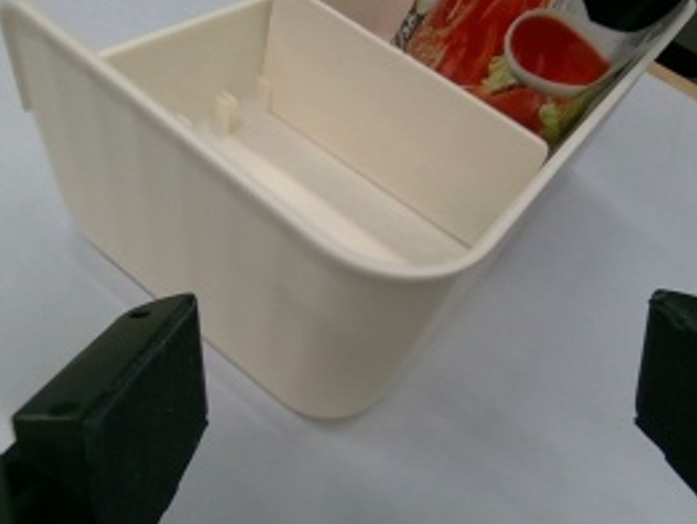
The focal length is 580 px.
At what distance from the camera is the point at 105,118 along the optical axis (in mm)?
139

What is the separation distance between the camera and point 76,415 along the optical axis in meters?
0.063

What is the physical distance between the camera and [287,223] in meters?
0.114

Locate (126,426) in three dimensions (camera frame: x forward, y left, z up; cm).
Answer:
(7.1, 2.7, -2.0)

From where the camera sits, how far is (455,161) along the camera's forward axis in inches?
8.70

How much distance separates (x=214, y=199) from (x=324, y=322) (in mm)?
36

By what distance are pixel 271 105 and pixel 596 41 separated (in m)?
0.143

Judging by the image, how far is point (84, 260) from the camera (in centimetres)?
20.7

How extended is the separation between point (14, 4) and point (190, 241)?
6.4 cm

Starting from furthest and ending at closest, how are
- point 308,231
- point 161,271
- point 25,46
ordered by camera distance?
point 161,271
point 25,46
point 308,231

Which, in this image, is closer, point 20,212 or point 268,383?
point 268,383

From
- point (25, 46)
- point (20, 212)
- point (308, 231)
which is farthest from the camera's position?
point (20, 212)

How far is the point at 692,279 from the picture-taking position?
27.3 centimetres

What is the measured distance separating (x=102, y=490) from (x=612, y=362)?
0.701ft

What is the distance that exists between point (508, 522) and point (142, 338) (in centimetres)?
14.4

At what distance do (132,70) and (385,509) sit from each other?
168 millimetres

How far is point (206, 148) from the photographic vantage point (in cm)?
11.9

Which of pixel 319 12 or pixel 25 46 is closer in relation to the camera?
pixel 25 46

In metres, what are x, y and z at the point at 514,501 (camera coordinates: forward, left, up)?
(0.184, -0.054, -0.078)

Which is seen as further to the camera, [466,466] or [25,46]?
[466,466]

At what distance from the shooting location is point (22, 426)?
0.207 ft

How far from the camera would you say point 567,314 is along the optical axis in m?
0.241

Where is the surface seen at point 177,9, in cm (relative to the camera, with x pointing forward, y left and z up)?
(32.0, 9.1, 13.5)
